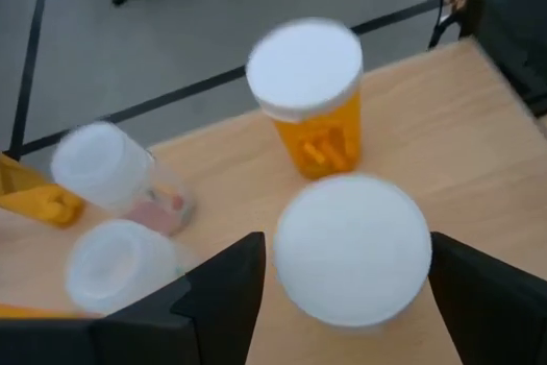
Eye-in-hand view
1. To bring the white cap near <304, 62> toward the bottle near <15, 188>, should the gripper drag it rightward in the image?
No.
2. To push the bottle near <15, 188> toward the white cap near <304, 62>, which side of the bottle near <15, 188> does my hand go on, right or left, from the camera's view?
Left.
